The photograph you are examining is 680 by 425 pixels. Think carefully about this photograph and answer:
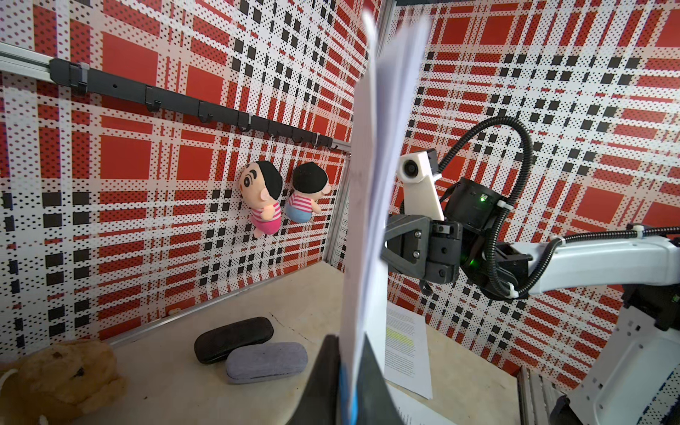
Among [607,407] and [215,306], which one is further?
[215,306]

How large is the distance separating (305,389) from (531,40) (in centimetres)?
90.1

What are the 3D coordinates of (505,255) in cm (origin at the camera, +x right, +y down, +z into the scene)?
(22.6, 5.9, 33.3)

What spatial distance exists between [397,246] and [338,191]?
0.732 meters

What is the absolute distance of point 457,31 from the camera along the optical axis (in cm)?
73.4

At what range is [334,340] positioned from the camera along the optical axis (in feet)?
0.279

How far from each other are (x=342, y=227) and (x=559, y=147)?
0.730 meters

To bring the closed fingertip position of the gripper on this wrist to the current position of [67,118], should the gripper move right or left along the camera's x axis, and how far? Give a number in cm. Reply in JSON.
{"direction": "left", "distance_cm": 40.6}

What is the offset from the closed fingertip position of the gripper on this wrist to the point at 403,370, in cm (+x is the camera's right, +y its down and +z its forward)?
(14.6, 31.6, 48.6)

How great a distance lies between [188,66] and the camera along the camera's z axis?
0.441m

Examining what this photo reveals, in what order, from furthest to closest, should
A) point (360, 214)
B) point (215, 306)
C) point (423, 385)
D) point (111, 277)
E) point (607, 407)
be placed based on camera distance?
1. point (215, 306)
2. point (423, 385)
3. point (111, 277)
4. point (607, 407)
5. point (360, 214)

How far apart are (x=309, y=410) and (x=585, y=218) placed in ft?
2.717

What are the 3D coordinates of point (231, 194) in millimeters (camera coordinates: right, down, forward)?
(-292, -39, 619)

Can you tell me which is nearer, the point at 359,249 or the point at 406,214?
the point at 359,249

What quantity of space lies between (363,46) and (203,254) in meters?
0.797

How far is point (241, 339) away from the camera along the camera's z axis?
1.669 ft

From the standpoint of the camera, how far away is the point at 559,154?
24.55 inches

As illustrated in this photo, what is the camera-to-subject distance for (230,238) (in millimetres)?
669

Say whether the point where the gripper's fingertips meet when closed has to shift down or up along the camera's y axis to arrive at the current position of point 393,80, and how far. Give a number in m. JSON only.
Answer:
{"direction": "up", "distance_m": 0.080}

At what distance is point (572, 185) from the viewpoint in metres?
0.614

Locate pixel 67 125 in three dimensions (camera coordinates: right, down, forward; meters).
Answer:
(-0.409, -0.117, 0.352)

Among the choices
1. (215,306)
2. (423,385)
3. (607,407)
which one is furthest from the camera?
(215,306)

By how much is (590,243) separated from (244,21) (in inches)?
27.48

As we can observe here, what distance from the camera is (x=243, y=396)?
0.436m

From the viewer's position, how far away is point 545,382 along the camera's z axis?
65.8 centimetres

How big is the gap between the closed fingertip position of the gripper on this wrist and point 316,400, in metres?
0.033
